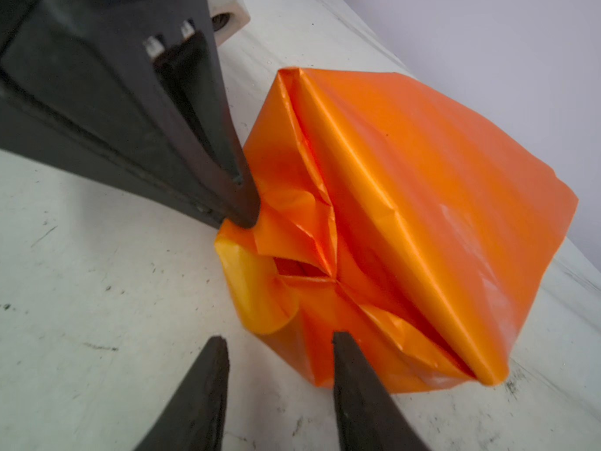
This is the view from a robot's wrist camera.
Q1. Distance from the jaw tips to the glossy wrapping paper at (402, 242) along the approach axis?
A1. 0.6 inches

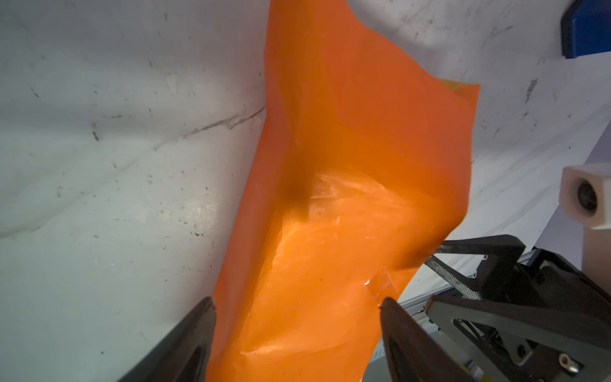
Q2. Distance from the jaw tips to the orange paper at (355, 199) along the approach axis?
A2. 1.4 inches

